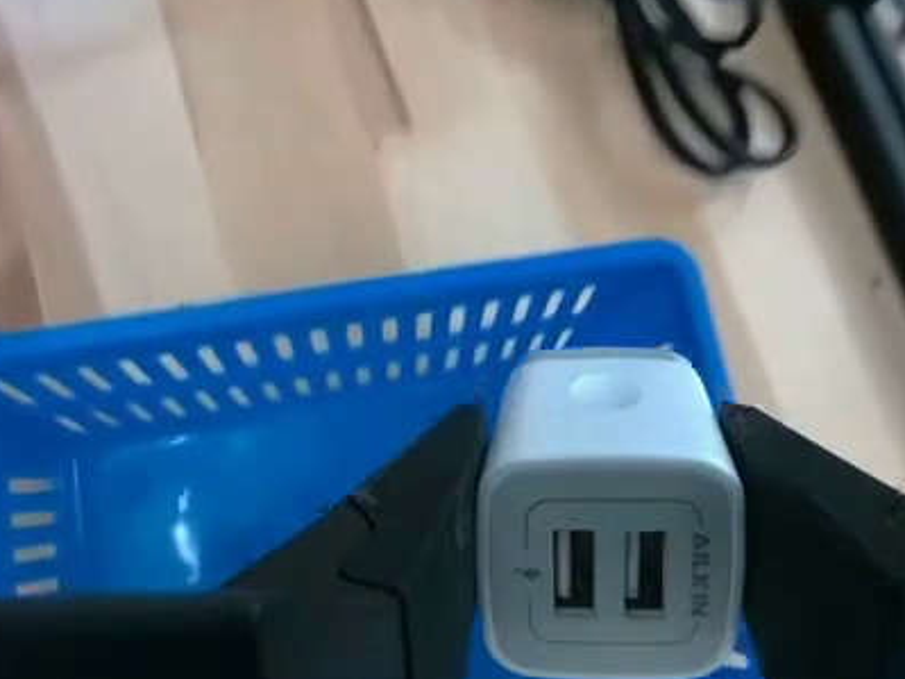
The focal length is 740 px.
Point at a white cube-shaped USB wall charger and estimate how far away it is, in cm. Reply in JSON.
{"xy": [611, 509], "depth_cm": 7.9}
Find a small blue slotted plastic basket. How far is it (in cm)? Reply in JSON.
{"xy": [162, 437], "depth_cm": 17.9}
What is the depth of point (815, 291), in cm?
22.9
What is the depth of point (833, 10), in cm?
24.2
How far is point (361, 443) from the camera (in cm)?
19.0
